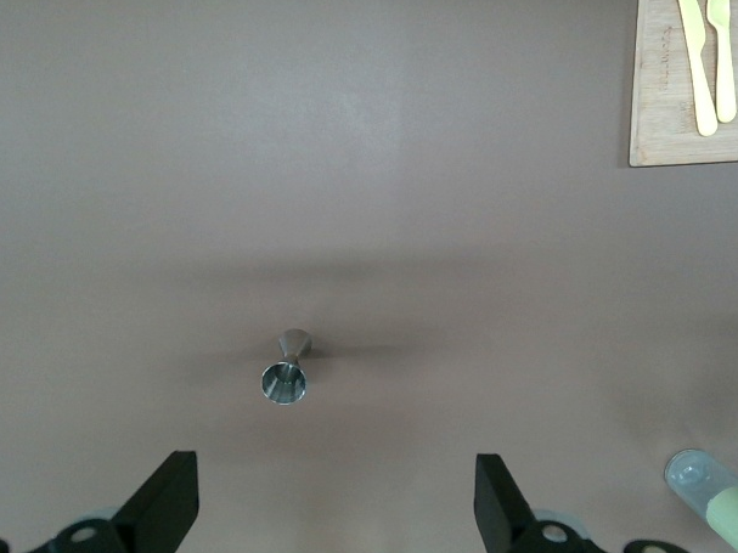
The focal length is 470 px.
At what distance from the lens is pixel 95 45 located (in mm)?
508

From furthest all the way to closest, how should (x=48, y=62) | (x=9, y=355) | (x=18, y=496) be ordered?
(x=18, y=496) > (x=9, y=355) > (x=48, y=62)

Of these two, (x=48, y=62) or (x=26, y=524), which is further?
(x=26, y=524)

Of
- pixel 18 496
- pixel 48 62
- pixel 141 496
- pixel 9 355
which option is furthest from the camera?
pixel 18 496

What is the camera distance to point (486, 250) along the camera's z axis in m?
0.588

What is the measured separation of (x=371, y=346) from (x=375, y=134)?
0.863 feet

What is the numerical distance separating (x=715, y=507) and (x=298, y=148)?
2.263ft

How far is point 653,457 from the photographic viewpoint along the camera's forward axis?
0.675 m

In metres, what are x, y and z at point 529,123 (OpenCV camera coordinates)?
(0.189, -0.180, 0.555)

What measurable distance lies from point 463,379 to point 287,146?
372mm

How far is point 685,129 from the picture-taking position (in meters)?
0.550

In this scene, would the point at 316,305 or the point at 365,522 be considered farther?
the point at 365,522

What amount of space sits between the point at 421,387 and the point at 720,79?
504 millimetres

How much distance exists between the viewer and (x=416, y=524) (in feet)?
2.219

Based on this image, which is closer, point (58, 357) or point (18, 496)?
point (58, 357)

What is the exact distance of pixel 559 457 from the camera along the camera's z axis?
0.665m

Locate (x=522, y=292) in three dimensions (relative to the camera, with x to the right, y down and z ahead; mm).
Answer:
(197, 20, 604)

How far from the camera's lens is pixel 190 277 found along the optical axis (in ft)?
1.881

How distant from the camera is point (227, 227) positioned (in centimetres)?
56.3

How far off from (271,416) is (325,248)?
237mm

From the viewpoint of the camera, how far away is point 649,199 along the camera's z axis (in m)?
0.586

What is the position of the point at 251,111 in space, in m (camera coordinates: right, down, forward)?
(-0.133, -0.187, 0.534)

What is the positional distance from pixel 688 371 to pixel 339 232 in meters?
0.518
